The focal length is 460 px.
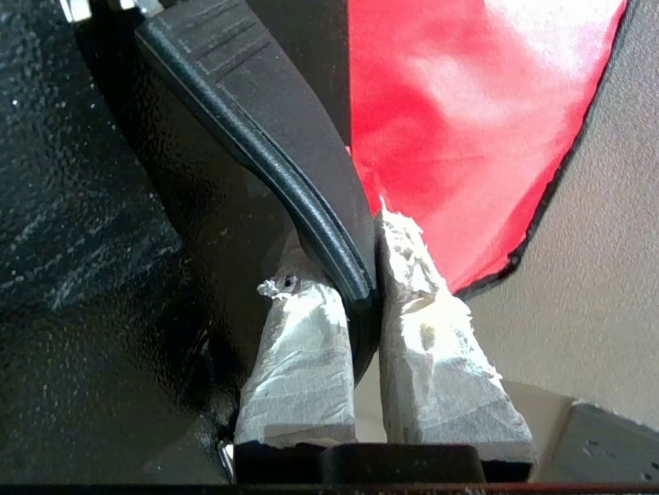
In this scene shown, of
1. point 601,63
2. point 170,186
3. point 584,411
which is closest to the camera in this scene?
point 170,186

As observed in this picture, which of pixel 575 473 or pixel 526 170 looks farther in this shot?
pixel 575 473

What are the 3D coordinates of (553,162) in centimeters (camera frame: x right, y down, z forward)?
(14.2, -5.4, 29.6)

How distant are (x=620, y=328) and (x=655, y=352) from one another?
0.029m

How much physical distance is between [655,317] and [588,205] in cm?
9.7

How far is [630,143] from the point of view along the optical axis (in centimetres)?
26.9

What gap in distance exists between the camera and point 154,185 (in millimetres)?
102

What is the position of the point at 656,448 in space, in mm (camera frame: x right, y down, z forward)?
(262, 161, 370)

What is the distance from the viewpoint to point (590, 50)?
0.255 meters

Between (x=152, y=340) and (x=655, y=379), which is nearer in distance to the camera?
(x=152, y=340)

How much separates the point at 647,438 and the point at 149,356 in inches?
16.24

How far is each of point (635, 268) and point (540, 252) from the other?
0.058 m

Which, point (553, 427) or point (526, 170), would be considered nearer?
point (526, 170)

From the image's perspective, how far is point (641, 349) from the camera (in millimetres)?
335

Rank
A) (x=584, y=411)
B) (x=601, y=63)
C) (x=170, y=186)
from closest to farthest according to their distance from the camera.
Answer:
1. (x=170, y=186)
2. (x=601, y=63)
3. (x=584, y=411)

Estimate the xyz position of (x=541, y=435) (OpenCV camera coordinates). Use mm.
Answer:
(193, 171, 419)

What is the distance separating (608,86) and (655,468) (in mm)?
317

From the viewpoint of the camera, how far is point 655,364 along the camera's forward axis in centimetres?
33.6

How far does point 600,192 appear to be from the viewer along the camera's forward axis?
0.955 ft

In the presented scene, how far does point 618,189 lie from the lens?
28.5 centimetres

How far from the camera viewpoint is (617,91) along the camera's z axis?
260mm

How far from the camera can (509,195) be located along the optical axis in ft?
0.993

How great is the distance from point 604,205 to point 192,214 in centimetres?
27.6
